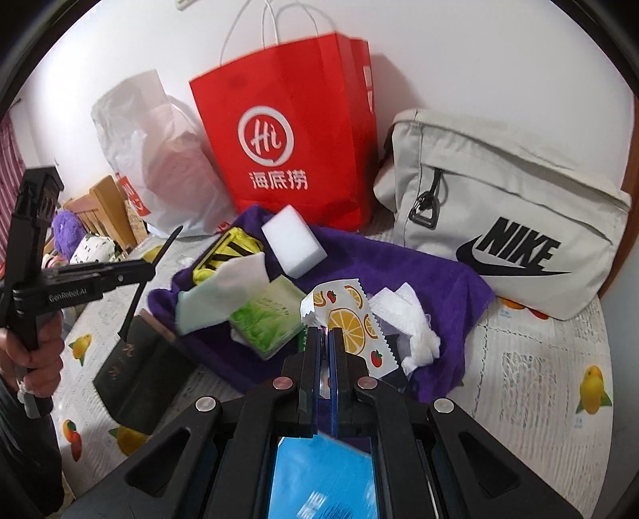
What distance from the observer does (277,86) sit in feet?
0.719

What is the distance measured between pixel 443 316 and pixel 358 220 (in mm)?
172

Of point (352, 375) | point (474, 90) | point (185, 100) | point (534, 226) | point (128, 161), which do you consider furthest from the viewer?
point (185, 100)

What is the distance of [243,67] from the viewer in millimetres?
208

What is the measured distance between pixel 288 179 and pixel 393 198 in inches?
5.52

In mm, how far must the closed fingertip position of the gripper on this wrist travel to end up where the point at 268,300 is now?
115

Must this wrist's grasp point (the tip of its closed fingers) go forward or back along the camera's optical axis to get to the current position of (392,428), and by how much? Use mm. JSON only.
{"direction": "back", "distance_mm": 76}

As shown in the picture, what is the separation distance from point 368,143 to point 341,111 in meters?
0.076

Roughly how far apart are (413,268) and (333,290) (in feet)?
0.488

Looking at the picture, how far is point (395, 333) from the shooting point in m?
0.233

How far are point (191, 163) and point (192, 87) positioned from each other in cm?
13.6

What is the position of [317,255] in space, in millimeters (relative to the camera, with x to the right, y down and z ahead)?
(-8, -18, 283)

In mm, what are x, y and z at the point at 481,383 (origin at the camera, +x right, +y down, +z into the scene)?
(150, 107, 183)

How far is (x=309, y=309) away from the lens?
0.140m

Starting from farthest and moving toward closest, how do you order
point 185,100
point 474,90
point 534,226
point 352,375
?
point 185,100, point 474,90, point 534,226, point 352,375

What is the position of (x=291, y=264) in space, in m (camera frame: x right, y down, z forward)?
(-0.038, -0.009, 0.283)

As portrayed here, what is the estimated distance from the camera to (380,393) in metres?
0.069

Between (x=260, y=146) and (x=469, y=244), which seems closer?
(x=469, y=244)

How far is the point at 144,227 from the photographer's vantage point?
2.312ft

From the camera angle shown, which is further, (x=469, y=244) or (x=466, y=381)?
(x=469, y=244)

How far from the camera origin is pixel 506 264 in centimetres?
20.6

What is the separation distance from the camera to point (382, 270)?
28.5 centimetres

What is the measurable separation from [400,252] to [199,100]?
0.350 metres

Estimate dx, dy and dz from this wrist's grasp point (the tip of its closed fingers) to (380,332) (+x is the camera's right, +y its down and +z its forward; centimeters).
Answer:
(3.2, 0.0, 1.2)

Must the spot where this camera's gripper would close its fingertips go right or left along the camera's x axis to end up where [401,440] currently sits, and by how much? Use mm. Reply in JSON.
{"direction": "right", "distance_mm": 18}

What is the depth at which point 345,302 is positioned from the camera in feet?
0.485
